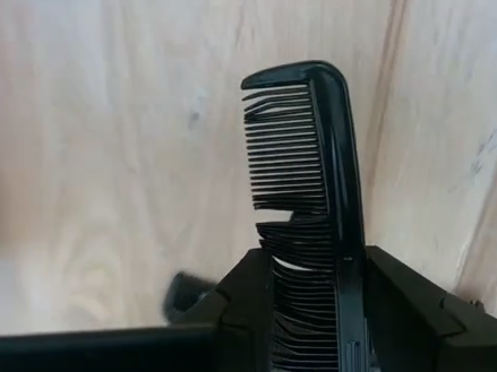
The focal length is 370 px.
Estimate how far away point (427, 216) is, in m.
0.145
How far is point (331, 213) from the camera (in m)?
0.097
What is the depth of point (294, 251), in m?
0.101
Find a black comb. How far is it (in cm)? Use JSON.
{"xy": [298, 113], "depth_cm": 9.4}
